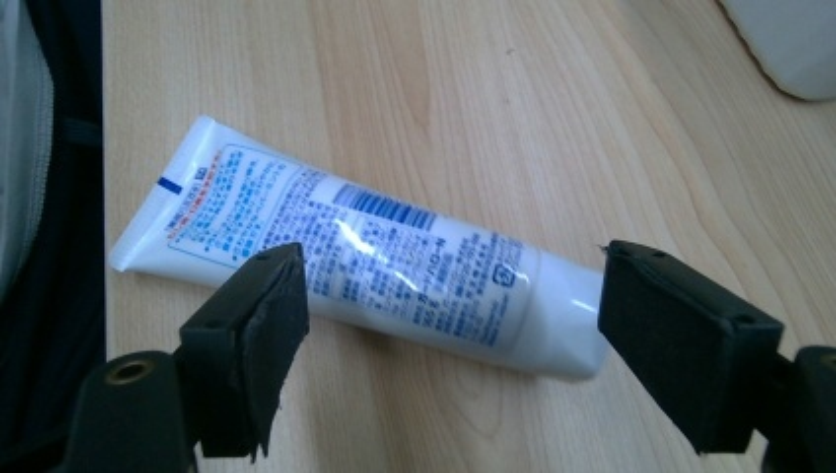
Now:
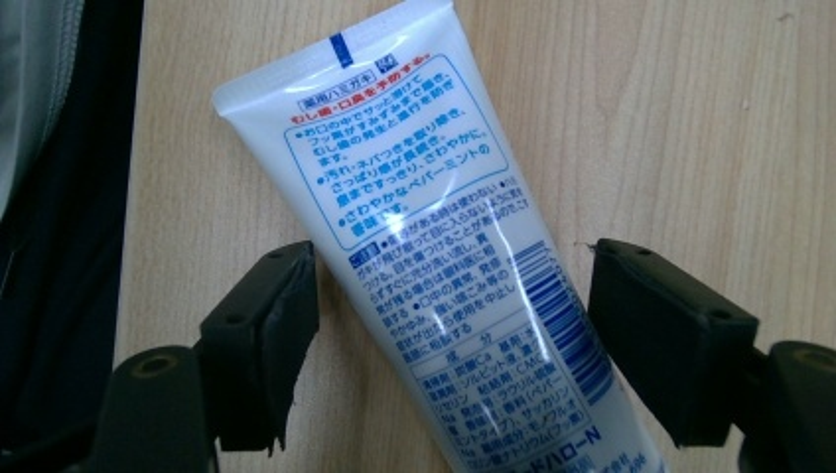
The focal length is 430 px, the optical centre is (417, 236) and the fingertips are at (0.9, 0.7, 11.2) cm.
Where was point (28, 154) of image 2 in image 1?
[7, 282]
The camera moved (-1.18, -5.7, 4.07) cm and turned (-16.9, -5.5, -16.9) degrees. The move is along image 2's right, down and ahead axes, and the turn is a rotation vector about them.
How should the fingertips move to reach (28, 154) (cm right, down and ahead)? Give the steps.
Match in image 1: (7, 282)
Lens distortion: small
Without the rotation = (7, 282) rotated by (16.9, 5.5, 16.9) degrees = (83, 44)
Shift in y = 44 - 154 = -110 px
Pixels from centre = 44 - 236 = -192 px
Depth = (focal length * move down - pixels from centre * move ahead) / shift = (430 * (-5.7) - (-192) * 4.07) / (-110) = (-2451 - (-781.44)) / (-110) = -1669.56 / (-110) = 15.2 cm
Right of the camera = (x - centre x) * depth / focal length = (28 - 417) * 15.2 / 430 = -13.8 cm
Down from the camera = (y - centre y) * depth / focal length = (154 - 236) * 15.2 / 430 = -2.9 cm
From the fingertips = (right, down, depth) - fingertips = (-13.8, -2.9, 15.2) - (0.9, 0.7, 11.2) = (-14.7, -3.6, 4.0) cm
Between the fingers? no
